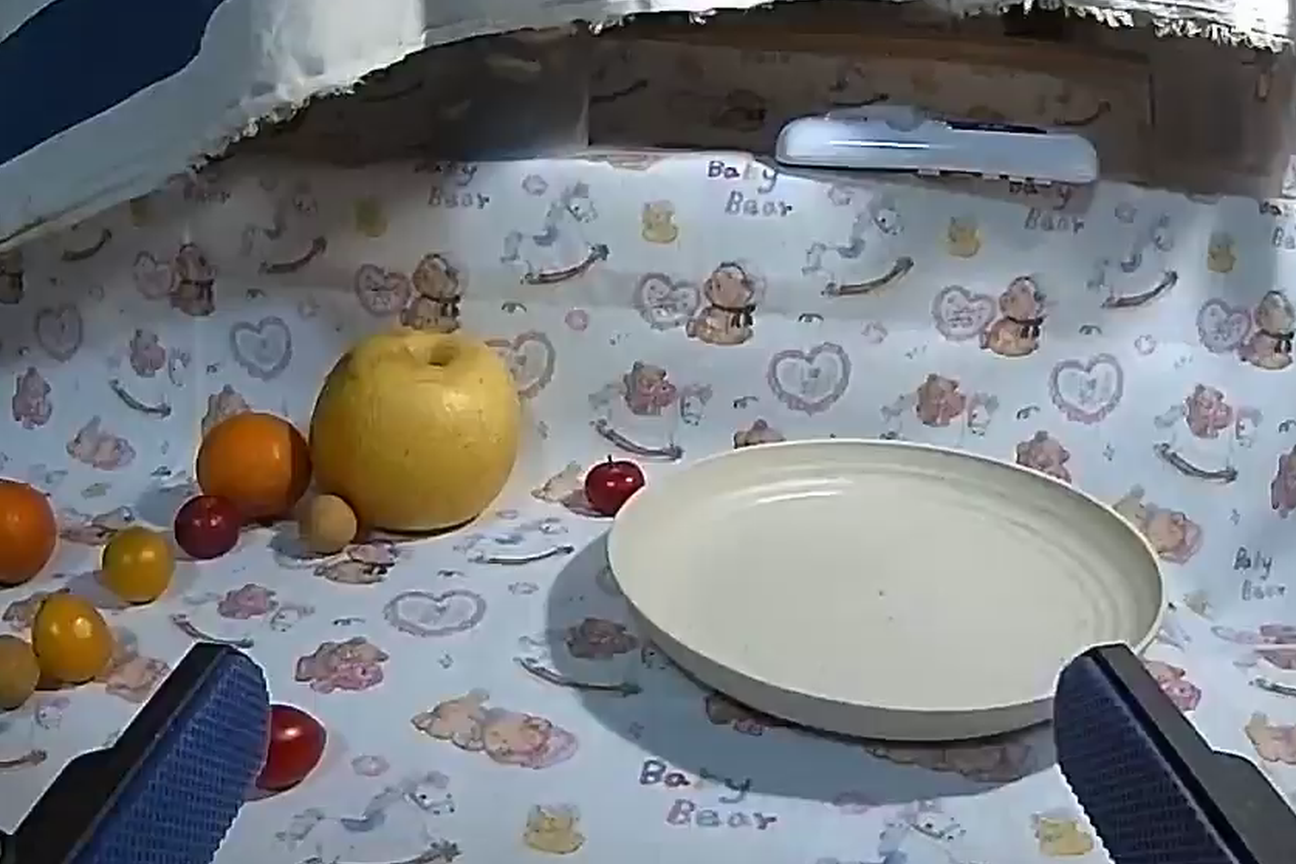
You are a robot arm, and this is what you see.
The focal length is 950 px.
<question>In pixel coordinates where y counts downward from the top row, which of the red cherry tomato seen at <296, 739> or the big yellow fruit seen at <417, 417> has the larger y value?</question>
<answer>the red cherry tomato</answer>
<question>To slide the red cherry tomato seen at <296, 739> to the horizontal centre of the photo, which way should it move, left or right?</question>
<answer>right</answer>
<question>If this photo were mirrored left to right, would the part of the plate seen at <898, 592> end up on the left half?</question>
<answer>yes</answer>
